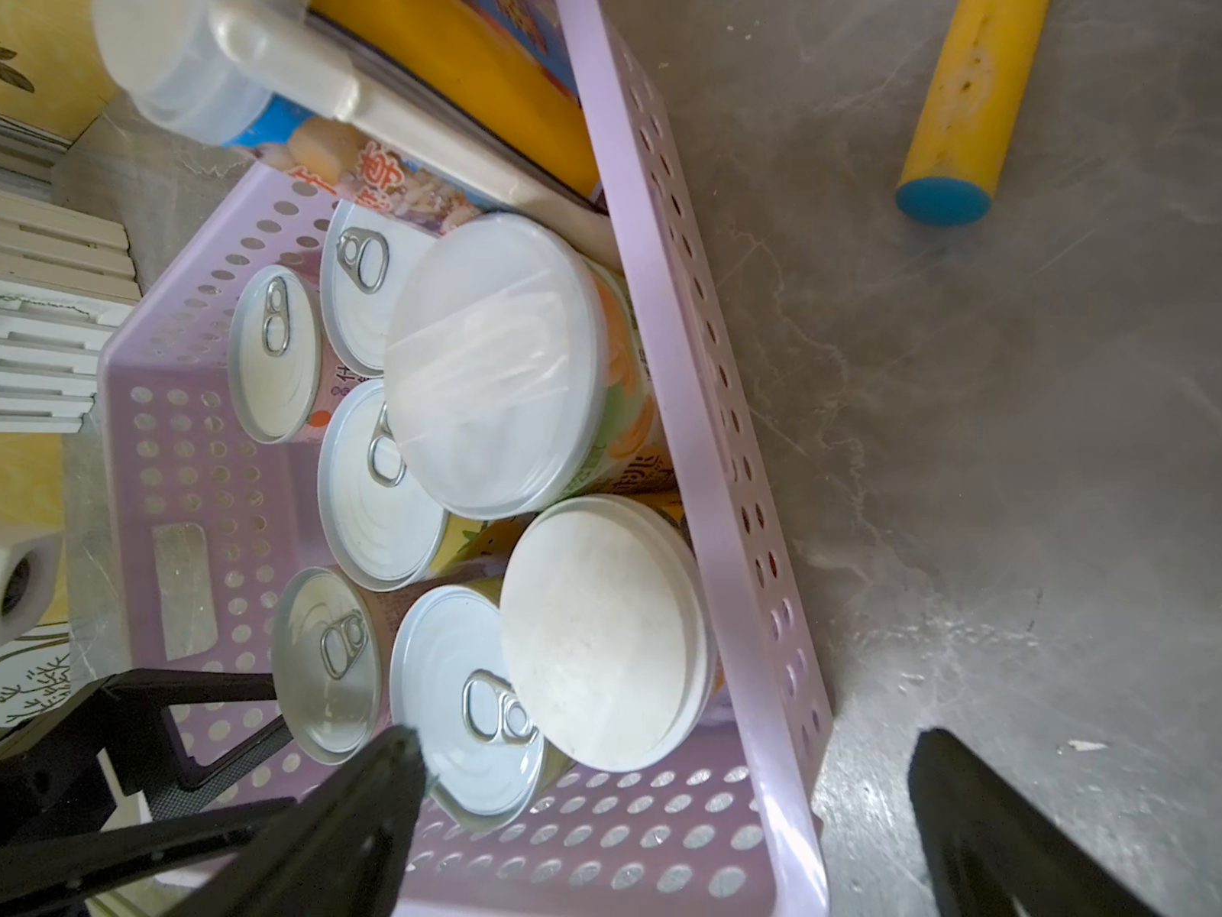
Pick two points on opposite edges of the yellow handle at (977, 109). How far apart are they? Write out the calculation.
True size ≈ 2.5 cm
Edges: (927, 95), (1016, 120)
Size in pixels = √((1016 − 927)² + (120 − 95)²) = 92 px
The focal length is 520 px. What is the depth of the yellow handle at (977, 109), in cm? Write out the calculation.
Depth = focal length × true size / size in pixels = 520 × 2.5 / 92 = 14.1 cm
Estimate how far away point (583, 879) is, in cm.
14.2
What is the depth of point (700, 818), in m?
0.15
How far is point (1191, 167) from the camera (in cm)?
13.8
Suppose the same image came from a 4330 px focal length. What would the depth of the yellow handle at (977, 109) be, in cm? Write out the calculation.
Depth = focal length × true size / size in pixels = 4330 × 2.5 / 92 = 117.7 cm
